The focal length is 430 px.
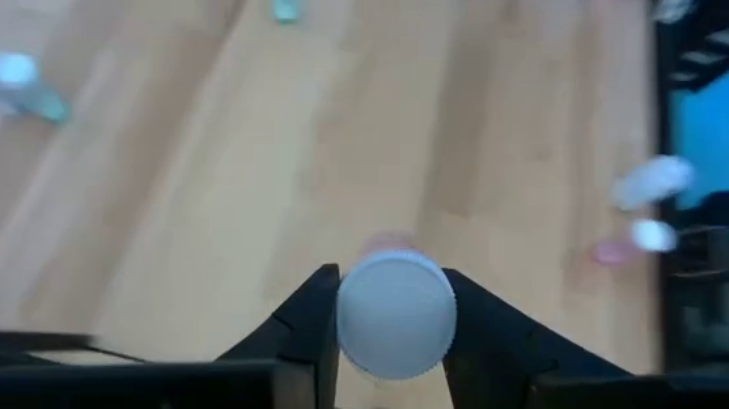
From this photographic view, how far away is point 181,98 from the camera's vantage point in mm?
391

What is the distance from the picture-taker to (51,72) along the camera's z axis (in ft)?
1.249

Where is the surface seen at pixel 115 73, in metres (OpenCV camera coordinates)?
(-0.231, -0.122, 0.390)

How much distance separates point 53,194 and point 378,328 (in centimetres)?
36.7

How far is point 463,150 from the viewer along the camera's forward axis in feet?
1.374

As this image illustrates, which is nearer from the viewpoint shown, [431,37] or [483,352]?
[483,352]

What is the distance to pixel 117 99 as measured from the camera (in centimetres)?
38.2

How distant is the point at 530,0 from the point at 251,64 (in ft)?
1.138

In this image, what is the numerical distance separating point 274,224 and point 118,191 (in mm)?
147

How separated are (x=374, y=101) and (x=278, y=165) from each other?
4.04 inches

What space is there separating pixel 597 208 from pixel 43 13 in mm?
569

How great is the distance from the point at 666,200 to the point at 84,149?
560 mm

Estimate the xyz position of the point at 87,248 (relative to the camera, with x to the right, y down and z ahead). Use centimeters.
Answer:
(-22.4, 3.6, 33.4)

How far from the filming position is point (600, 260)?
40.2 cm

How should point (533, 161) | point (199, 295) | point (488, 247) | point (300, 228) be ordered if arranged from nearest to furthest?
point (199, 295) → point (300, 228) → point (488, 247) → point (533, 161)

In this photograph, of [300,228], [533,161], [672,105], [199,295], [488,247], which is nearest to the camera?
[199,295]

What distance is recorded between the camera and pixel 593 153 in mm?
443

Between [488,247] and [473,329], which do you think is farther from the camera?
[488,247]

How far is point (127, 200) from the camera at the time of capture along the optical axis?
13.86 inches

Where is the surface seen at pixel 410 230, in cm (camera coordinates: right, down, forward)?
(3.6, 2.1, 33.4)

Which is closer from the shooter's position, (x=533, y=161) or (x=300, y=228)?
(x=300, y=228)

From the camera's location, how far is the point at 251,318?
0.964ft

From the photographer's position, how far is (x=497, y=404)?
66 mm
